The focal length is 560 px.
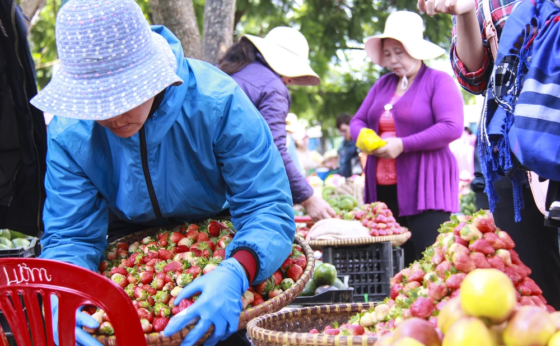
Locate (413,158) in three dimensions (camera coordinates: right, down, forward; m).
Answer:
(0.93, -0.10, 3.91)

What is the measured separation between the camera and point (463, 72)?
1.95 metres

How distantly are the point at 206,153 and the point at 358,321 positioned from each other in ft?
2.58

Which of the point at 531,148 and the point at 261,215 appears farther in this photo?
the point at 261,215

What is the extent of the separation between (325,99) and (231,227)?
336 inches

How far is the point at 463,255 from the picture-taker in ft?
4.83

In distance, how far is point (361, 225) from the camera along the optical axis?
13.4 ft

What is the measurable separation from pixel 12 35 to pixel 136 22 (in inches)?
35.7

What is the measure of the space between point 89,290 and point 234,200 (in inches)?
25.9

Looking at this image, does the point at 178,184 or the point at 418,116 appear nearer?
the point at 178,184

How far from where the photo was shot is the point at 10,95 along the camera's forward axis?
2410mm

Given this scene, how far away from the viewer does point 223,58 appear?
3709mm

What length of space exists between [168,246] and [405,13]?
2897mm

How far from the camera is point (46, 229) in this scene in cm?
204

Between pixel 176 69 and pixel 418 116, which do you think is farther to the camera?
pixel 418 116

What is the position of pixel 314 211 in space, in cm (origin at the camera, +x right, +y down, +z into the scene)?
(23, 25, 372)

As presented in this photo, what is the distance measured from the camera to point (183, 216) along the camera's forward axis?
2.27 m

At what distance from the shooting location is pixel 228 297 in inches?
66.5

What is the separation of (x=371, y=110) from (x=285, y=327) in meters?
2.62

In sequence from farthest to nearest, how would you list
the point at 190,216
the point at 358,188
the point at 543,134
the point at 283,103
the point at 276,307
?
the point at 358,188, the point at 283,103, the point at 190,216, the point at 276,307, the point at 543,134

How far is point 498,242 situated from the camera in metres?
1.51

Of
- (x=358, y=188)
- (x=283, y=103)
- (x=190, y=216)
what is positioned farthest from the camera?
(x=358, y=188)

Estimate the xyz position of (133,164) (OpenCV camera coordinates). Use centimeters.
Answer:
(-51, -3, 196)
